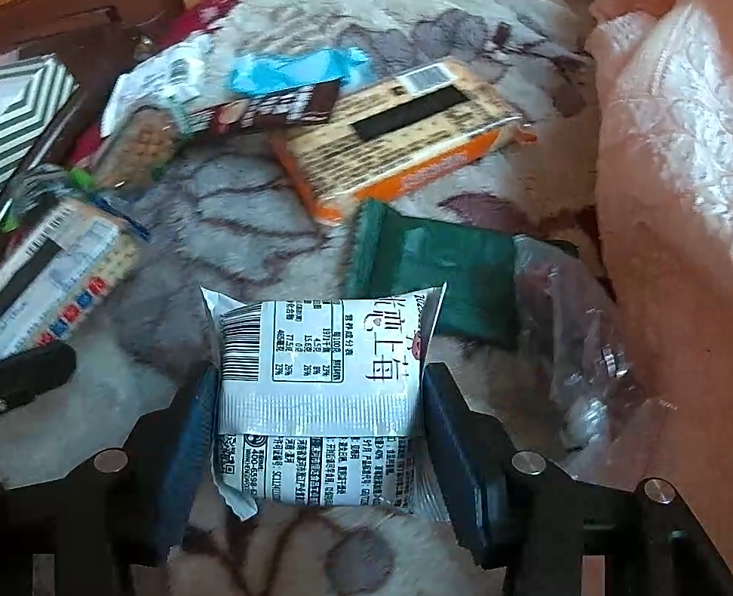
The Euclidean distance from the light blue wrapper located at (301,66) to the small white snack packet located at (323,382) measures 16.3 cm.
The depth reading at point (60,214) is 16.4 cm.
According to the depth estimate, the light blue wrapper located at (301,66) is 20.2 cm from the camera.
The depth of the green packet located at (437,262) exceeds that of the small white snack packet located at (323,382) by 7.5 cm.
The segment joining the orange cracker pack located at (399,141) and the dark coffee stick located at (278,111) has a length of 5.4 cm.
